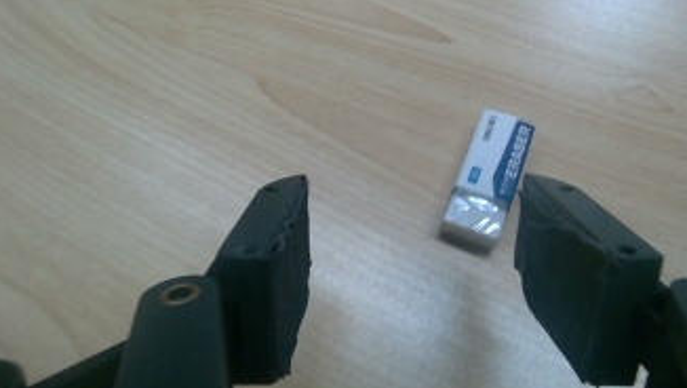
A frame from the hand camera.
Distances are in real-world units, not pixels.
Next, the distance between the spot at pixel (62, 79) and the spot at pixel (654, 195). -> The Euclidean distance from the spot at pixel (62, 79) to the spot at pixel (654, 195) measures 21.5 cm.
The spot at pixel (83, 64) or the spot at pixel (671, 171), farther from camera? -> When the spot at pixel (83, 64) and the spot at pixel (671, 171) are compared by camera distance, the farther is the spot at pixel (83, 64).
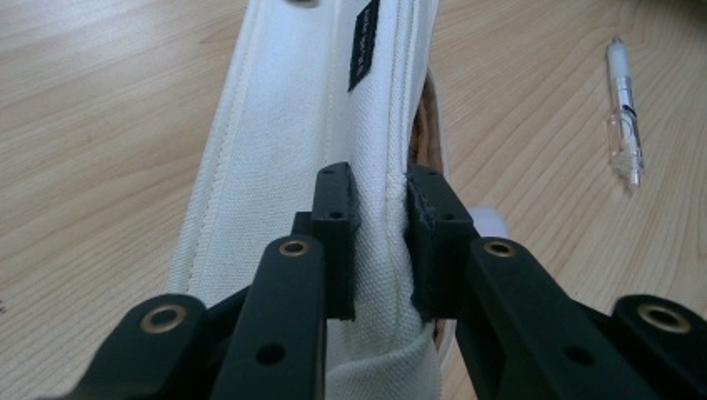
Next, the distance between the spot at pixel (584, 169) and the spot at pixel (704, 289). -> The Euclidean distance from the spot at pixel (584, 169) to the spot at pixel (704, 289) measures 8.4 cm.
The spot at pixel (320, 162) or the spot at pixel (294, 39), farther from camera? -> When the spot at pixel (320, 162) and the spot at pixel (294, 39) are compared by camera distance, the farther is the spot at pixel (294, 39).
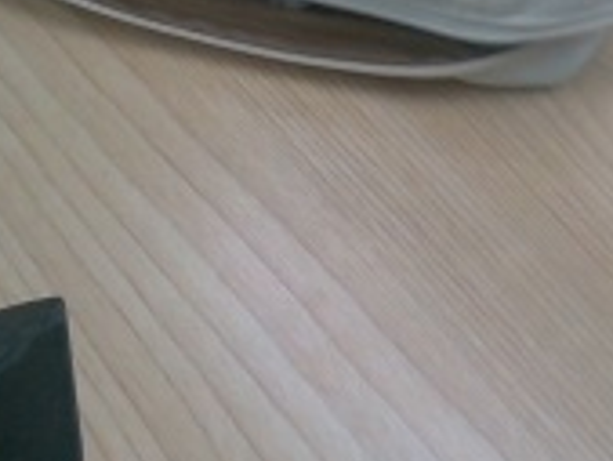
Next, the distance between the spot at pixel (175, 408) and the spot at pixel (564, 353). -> The Euclidean distance from the spot at pixel (175, 408) to the spot at pixel (564, 353) measures 8.8 cm.
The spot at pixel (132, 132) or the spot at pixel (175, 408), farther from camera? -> When the spot at pixel (132, 132) and the spot at pixel (175, 408) are compared by camera distance, the farther is the spot at pixel (132, 132).
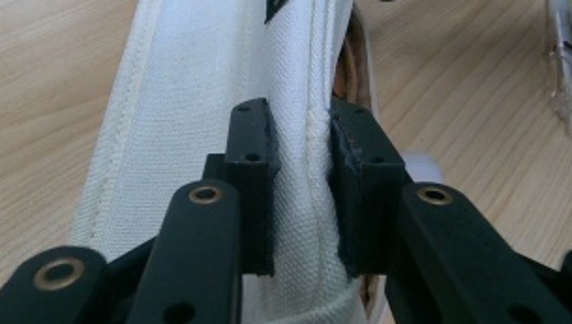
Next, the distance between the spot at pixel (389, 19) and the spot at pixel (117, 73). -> The Euclidean distance from the spot at pixel (389, 19) to the spot at pixel (117, 73) measures 15.9 cm.
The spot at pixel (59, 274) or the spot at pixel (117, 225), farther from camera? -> When the spot at pixel (59, 274) and the spot at pixel (117, 225) are compared by camera distance, the farther is the spot at pixel (117, 225).
